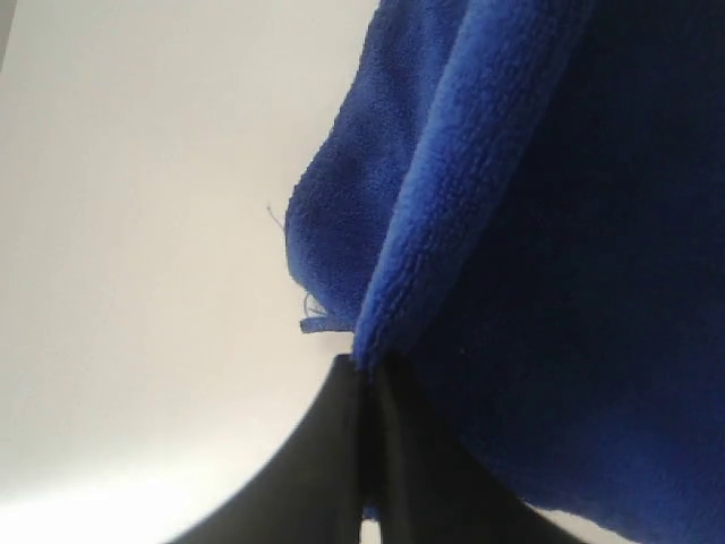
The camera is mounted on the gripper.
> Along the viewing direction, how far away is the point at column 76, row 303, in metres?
It's about 0.310 metres away.
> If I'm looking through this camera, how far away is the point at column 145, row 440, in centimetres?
26.9 centimetres, roughly.
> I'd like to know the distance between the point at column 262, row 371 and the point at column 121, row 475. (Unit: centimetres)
I'd say 11.1 centimetres.
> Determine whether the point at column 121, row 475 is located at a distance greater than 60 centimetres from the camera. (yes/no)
No.
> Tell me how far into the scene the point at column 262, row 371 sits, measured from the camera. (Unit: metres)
Close to 0.229 metres.
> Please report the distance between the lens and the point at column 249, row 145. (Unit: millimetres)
The depth is 240 millimetres.
